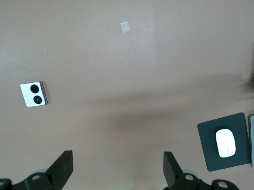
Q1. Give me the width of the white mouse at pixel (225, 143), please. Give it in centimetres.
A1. Measured across, the white mouse at pixel (225, 143) comes to 6.0 cm.

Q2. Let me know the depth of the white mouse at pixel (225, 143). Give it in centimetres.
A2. Looking through the camera, the white mouse at pixel (225, 143) is about 53.0 cm away.

